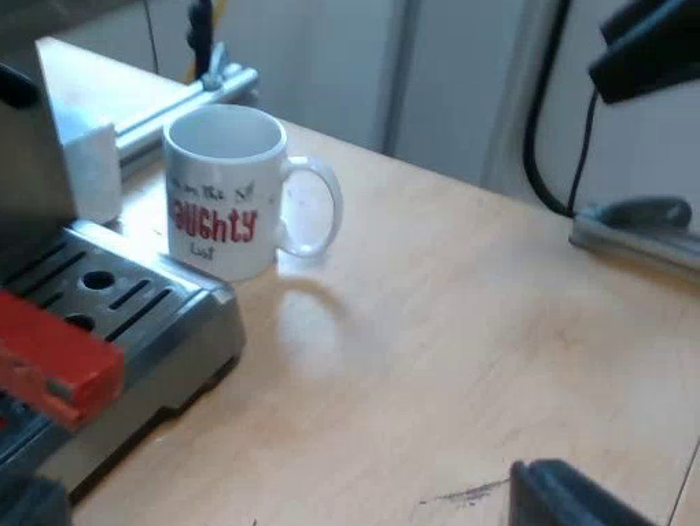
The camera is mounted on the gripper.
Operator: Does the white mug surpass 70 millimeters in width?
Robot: yes
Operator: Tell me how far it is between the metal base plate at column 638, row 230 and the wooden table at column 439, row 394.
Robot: about 235 millimeters
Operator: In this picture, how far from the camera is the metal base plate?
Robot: about 618 millimeters
